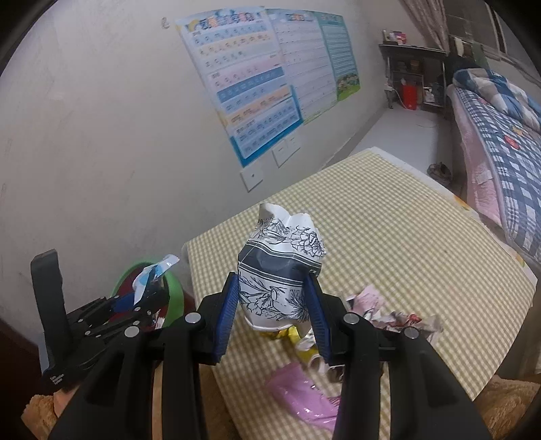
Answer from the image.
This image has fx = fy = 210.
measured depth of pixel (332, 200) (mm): 399
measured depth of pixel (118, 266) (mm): 494
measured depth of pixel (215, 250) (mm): 410
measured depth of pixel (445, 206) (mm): 299
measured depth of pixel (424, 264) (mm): 255
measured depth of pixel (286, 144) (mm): 843
